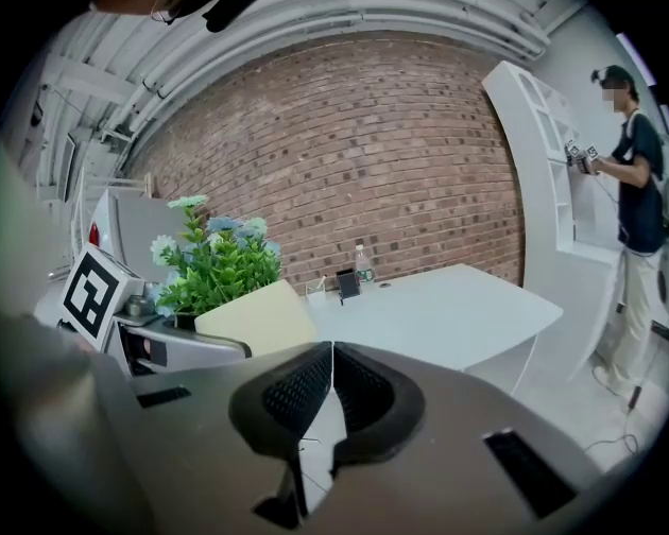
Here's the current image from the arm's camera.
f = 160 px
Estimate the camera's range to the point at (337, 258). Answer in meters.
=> 0.863 m
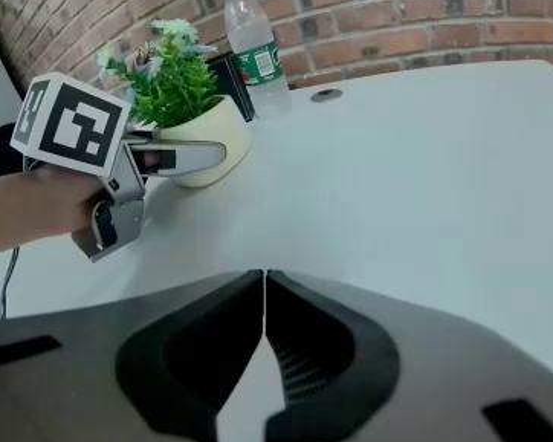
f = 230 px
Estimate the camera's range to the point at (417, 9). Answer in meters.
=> 0.266 m
